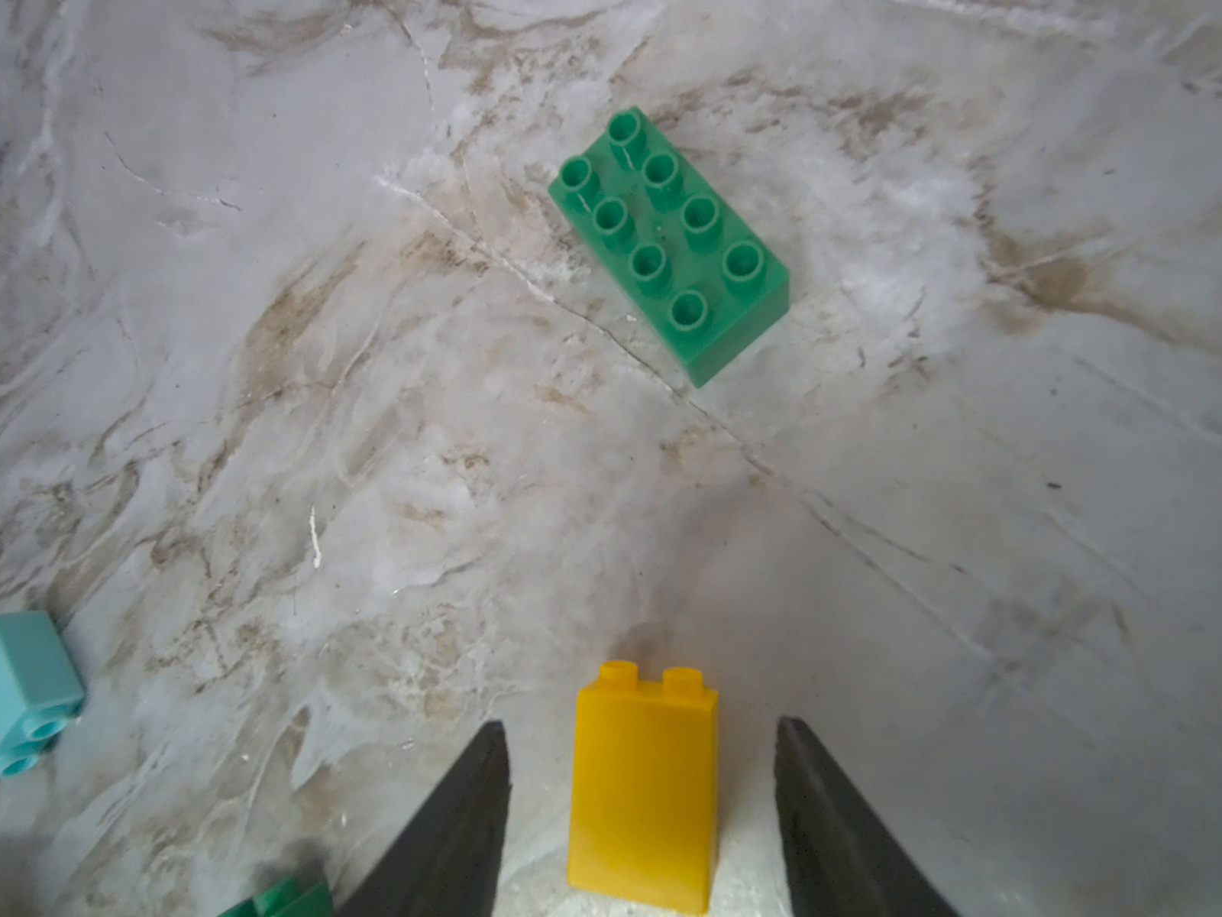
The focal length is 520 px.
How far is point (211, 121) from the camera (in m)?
0.21
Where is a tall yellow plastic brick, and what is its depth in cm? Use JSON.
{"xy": [642, 826], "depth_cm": 11.1}
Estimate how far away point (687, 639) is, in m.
0.13
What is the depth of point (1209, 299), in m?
0.11
